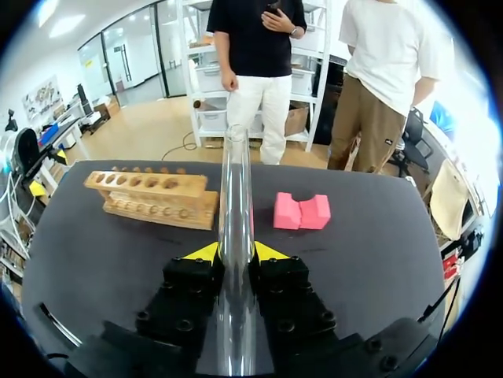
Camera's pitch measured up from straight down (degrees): 40°
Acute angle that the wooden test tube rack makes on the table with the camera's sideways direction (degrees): 0°
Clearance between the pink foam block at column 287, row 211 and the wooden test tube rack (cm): 9.0 cm
